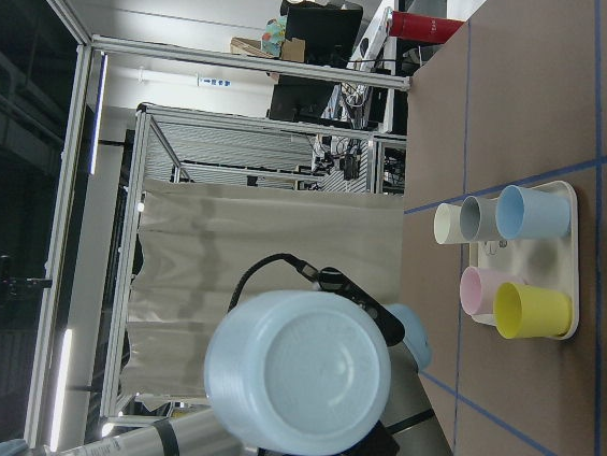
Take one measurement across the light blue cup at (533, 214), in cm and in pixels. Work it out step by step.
True span ~ 6.5 cm
Edge pixels: (533, 189), (533, 238)
Span in the image = 238 - 189 = 49 px
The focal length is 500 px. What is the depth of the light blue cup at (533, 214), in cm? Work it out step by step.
Depth = focal length * true span / span in the image = 500 * 6.5 / 49 = 66.3 cm
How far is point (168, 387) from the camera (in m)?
1.846
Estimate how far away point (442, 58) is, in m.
1.237
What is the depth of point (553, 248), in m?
0.723
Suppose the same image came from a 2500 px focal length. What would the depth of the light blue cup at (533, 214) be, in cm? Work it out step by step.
Depth = focal length * true span / span in the image = 2500 * 6.5 / 49 = 331.6 cm
